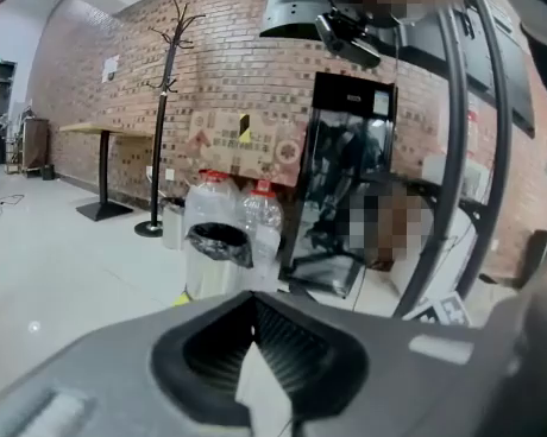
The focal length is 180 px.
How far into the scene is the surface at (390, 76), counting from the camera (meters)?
Its depth is about 0.89 m.
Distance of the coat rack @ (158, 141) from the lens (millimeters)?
Maybe 930 mm.
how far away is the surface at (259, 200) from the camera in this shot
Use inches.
Around 30 in.
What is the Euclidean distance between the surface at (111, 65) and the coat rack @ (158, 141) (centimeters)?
It comes to 151 cm.
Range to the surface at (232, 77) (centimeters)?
The surface at (232, 77) sits about 102 cm away.
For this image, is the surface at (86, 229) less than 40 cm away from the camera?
no
